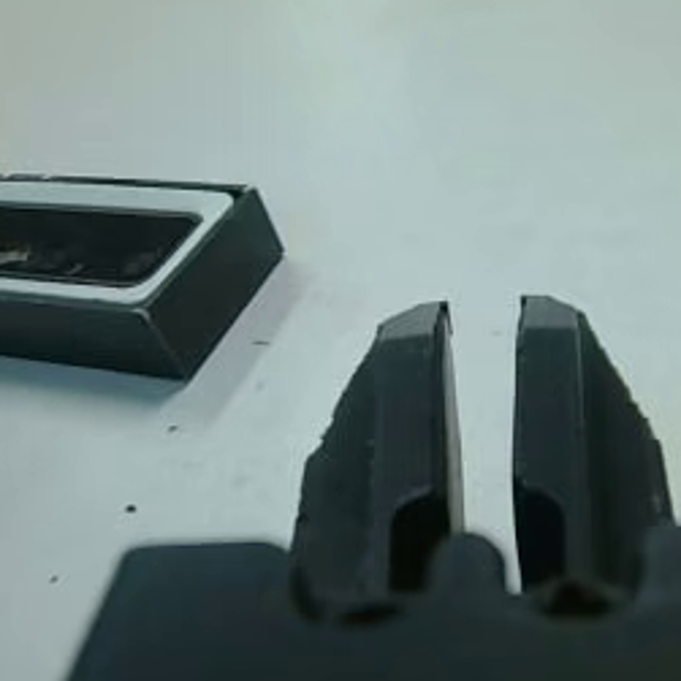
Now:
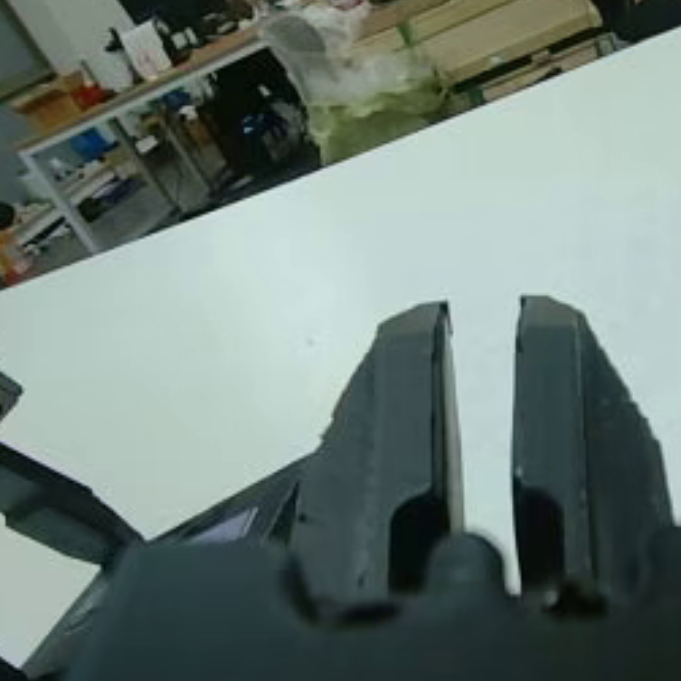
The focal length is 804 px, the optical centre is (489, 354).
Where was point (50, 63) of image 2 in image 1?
out of view
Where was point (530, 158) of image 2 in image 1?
out of view
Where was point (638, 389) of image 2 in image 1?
[636, 138]
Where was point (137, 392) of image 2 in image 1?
out of view
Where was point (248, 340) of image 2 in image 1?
out of view
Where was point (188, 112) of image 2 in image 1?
out of view
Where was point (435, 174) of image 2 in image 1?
out of view
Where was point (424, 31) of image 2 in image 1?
out of view
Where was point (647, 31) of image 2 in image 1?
out of view
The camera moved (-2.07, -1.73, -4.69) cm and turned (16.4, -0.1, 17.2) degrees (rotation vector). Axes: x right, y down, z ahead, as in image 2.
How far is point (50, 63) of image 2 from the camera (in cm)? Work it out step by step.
Match in image 1: out of view, so can't triangulate
Estimated depth: about 477.3 cm
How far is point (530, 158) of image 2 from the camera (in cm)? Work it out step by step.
Match in image 1: out of view, so can't triangulate
Estimated depth: about 53.1 cm
